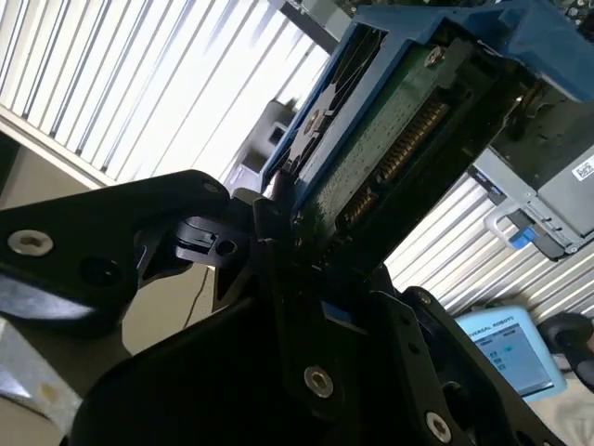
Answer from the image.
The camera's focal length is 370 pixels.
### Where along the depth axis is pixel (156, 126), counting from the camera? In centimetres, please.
The camera is 49.6 centimetres from pixel (156, 126).

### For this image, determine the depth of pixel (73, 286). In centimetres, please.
The camera is 6.4 centimetres from pixel (73, 286).

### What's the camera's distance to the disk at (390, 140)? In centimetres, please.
About 9.9 centimetres from the camera.

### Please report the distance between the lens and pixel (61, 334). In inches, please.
It's about 2.6 inches away.

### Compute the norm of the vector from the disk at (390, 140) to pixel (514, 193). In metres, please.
Looks like 0.261 metres.

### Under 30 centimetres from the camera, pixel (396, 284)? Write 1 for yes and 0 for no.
0

